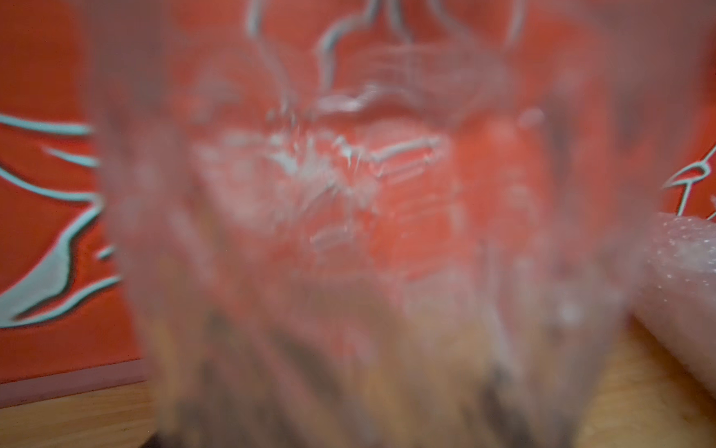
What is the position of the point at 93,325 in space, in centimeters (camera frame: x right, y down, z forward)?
(-19.8, 7.1, 20.9)

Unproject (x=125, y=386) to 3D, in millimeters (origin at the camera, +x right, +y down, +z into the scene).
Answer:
(-169, 110, 204)

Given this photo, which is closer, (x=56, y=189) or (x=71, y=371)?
(x=56, y=189)

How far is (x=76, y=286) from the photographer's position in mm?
193

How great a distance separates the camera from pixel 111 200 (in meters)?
0.18

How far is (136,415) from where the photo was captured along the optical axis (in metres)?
0.19

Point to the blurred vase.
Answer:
(345, 167)

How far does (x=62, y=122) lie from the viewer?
0.15m

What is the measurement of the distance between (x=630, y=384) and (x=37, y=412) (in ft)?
1.36

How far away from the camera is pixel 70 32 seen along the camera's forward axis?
140 mm

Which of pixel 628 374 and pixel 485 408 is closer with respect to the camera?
pixel 485 408

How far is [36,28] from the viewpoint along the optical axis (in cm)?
13.3

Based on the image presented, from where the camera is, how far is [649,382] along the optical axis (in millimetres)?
204

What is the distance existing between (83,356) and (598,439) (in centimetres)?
36.9

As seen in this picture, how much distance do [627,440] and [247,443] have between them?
0.23 m

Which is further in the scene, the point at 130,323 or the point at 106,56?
the point at 130,323

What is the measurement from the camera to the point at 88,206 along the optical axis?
174 millimetres

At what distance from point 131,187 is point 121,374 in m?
0.14
